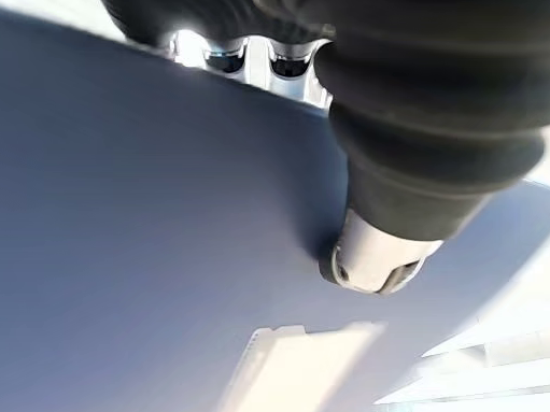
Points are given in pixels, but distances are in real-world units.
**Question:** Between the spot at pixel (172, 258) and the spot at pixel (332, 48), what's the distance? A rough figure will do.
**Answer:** Roughly 8 cm

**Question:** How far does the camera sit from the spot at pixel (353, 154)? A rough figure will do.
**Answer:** Roughly 8 cm

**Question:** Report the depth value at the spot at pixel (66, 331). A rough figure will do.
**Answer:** Roughly 10 cm

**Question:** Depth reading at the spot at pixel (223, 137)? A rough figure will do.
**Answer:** Roughly 9 cm

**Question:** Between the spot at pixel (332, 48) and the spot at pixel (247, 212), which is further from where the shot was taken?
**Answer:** The spot at pixel (247, 212)

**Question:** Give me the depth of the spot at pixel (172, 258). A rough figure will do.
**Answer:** Roughly 11 cm

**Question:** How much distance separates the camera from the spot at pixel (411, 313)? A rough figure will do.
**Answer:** Roughly 17 cm

